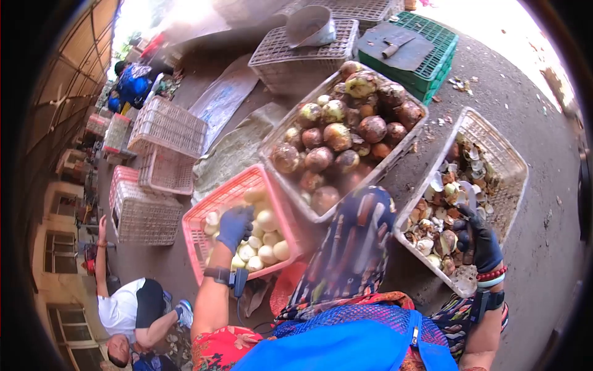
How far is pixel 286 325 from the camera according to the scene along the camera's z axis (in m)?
0.358

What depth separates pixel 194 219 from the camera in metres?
0.813

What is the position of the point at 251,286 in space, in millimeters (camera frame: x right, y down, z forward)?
(-272, 471, 910)

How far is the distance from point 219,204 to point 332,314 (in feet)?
2.285

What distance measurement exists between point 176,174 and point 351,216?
54.31 inches

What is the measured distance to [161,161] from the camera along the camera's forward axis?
1.083 metres

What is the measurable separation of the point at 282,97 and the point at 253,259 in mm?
886

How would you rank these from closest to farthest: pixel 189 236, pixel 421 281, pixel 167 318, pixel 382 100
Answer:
pixel 382 100 → pixel 421 281 → pixel 189 236 → pixel 167 318

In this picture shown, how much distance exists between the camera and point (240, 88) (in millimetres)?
1151

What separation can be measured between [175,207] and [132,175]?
1.511ft

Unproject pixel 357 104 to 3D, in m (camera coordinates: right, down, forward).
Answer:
(0.175, -0.301, 0.544)

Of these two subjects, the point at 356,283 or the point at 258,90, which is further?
the point at 258,90

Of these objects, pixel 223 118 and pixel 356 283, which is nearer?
pixel 356 283

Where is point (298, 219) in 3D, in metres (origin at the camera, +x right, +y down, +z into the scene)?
(-0.014, 0.078, 0.693)

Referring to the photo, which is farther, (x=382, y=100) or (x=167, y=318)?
(x=167, y=318)

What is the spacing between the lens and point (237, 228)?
0.406 metres

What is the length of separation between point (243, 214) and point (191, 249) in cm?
50.5

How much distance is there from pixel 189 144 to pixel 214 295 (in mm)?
1076

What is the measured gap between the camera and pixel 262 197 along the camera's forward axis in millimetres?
773

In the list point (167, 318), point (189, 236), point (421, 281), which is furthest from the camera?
point (167, 318)

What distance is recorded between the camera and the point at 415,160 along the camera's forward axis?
0.722m

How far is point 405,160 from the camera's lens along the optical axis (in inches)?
28.95

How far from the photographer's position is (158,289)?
3.294 ft
